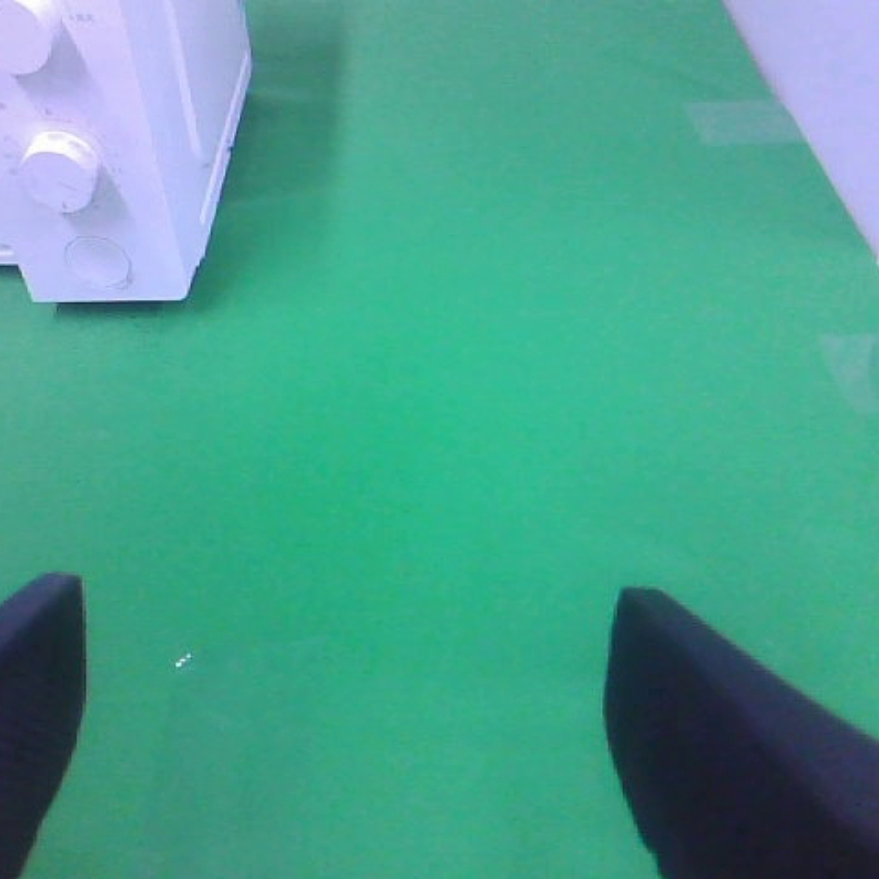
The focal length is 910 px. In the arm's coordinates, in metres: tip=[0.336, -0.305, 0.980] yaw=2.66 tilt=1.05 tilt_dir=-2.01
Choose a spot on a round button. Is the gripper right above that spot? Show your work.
Round button: pixel (11, 32)
Going straight down, the gripper lands: below the image
Offset right in the image ≈ -0.151 m
Offset up in the image ≈ 0.331 m
Image right, in the arm's axes = (cos(yaw), sin(yaw)) = (cos(2.66), sin(2.66)) = (-0.886, 0.463)
Image up, in the arm's axes = (-sin(yaw), cos(yaw)) = (-0.463, -0.886)
Move = offset right × image right + offset up × image up = -0.151 × (-0.886, 0.463) + 0.331 × (-0.463, -0.886) = (-0.019, -0.363) m
Target = tip + move = (0.336, -0.305) + (-0.019, -0.363) = (0.317, -0.668) m
Length of the move = √((-0.019)² + (-0.363)²) = 0.363 m
Lined up (within 0.02 m)? 0.363 ≥ 0.02, so no
